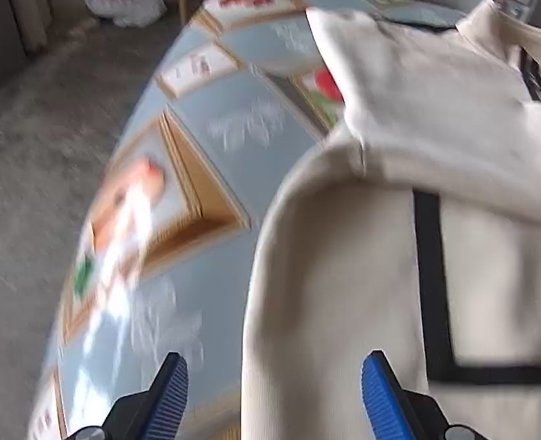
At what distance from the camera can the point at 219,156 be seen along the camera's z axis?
0.249 metres

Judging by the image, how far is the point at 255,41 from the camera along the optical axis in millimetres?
341

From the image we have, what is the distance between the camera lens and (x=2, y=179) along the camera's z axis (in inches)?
32.72

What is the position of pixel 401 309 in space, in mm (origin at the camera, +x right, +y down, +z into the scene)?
(65, 43, 186)

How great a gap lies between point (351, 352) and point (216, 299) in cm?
6.9

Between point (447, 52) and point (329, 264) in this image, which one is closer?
point (329, 264)

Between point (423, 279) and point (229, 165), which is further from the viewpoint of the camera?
point (229, 165)

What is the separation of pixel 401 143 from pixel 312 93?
0.303 feet

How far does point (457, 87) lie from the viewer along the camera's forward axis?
1.045ft

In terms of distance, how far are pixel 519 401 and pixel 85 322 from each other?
23.2 centimetres

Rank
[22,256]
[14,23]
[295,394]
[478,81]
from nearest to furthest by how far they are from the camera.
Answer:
[295,394] < [478,81] < [22,256] < [14,23]

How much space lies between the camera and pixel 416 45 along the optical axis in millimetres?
351

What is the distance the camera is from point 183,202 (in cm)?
22.7

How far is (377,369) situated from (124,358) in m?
0.124

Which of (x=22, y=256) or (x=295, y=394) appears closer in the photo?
(x=295, y=394)

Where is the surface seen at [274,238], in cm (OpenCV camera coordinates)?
(0.2, 0.9, 19.3)

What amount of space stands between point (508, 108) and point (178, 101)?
0.944 ft

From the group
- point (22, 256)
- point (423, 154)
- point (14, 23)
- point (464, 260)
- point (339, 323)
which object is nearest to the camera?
point (339, 323)

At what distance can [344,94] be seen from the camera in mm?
274

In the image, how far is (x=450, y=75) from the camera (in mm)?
330

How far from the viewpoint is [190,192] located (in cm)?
23.1

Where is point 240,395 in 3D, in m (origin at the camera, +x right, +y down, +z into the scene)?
(-0.013, 0.076, 0.163)

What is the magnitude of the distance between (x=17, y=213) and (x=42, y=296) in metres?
0.233
